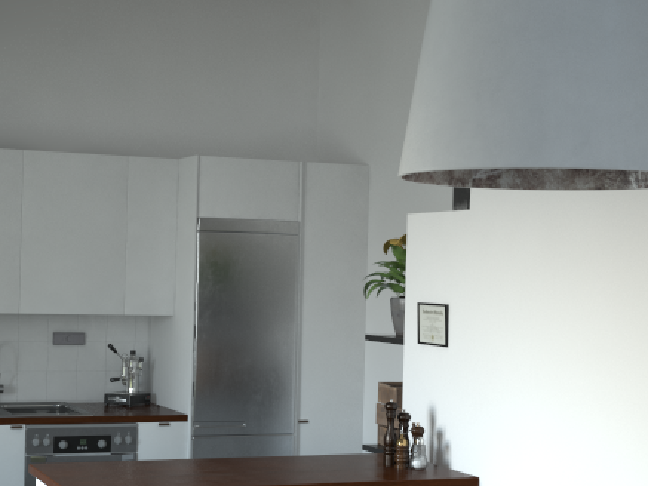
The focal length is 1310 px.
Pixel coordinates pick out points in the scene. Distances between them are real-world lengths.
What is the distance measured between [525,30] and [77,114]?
5.32 meters

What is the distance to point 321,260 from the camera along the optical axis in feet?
25.0

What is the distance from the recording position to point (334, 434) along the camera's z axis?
7634mm

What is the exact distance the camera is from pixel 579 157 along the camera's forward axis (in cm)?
274

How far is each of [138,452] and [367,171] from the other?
6.90ft

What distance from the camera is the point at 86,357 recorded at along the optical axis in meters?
7.78

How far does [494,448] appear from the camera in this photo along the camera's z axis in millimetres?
5235

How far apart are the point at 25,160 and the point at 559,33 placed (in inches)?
192

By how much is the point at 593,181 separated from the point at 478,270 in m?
2.03

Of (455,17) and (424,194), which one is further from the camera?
(424,194)

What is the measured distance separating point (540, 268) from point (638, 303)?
59 centimetres

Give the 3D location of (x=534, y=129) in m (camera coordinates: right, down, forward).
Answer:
(0.44, -0.24, 2.77)

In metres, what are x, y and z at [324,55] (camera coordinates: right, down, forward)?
(0.00, -1.19, 8.39)

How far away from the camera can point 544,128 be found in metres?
2.76

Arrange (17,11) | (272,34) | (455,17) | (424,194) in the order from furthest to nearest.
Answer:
(272,34), (17,11), (424,194), (455,17)

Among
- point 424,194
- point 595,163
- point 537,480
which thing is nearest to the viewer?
point 595,163

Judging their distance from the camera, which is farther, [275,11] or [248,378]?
[275,11]

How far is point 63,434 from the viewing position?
6.95 meters

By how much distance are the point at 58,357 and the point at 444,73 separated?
206 inches

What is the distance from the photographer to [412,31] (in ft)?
24.0

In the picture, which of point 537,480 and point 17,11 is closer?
point 537,480

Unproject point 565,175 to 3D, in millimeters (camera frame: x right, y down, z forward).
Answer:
(616, -172, 3409)

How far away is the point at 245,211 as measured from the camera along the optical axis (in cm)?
741
